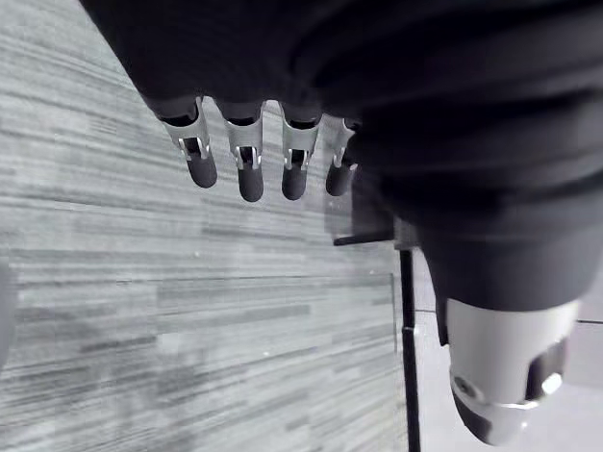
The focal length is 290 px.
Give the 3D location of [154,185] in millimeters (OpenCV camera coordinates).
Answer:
(-277, -76, 559)

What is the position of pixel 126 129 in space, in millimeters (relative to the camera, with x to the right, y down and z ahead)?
(-316, -174, 541)

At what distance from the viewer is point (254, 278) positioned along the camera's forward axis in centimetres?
67.1

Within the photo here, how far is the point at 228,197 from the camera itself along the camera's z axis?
0.653m

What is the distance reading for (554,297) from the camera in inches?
2.75

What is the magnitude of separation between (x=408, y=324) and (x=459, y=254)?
1084 mm

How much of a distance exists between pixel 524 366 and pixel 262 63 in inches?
4.56

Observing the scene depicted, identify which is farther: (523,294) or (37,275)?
(37,275)

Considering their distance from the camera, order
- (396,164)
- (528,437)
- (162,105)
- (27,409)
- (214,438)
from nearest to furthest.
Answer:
(396,164) → (162,105) → (27,409) → (214,438) → (528,437)

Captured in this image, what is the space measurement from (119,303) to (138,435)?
0.229 metres

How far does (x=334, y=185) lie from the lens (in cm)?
19.3

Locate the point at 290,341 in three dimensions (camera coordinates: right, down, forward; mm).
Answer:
(-27, 289, 715)

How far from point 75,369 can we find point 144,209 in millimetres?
277

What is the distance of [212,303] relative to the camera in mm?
601

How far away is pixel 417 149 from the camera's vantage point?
0.063 m

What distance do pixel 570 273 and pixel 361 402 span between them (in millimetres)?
935

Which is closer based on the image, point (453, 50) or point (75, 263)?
point (453, 50)

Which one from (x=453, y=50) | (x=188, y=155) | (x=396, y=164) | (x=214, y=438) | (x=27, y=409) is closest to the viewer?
(x=453, y=50)

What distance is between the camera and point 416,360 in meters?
1.040

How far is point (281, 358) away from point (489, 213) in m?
0.716

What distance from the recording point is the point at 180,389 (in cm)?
54.5

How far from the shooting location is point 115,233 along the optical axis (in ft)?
1.670
